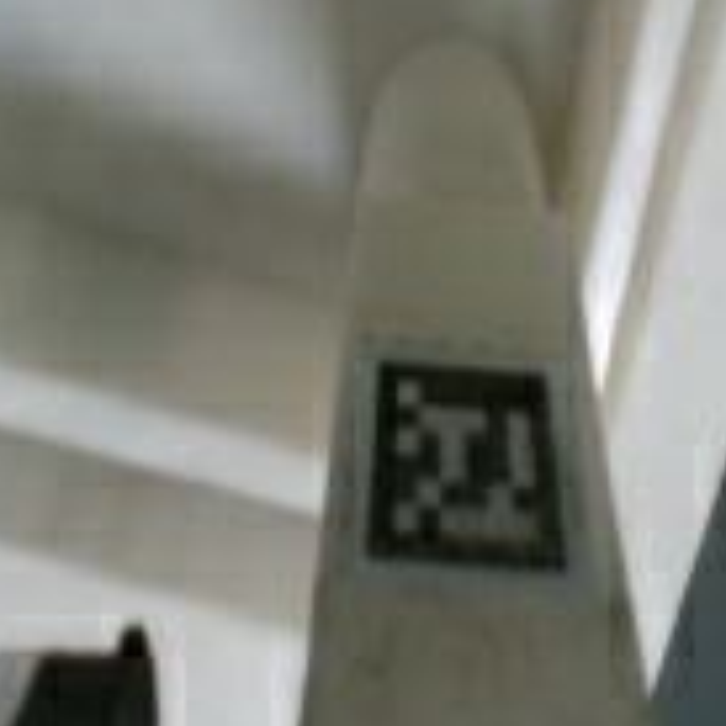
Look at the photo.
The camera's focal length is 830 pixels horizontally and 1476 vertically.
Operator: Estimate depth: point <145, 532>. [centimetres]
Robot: 15.1 cm
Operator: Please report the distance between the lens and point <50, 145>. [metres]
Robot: 0.150 m
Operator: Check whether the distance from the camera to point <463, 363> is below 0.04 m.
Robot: No
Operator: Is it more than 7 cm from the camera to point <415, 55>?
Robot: Yes
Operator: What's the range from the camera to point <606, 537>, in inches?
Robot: 3.3 in
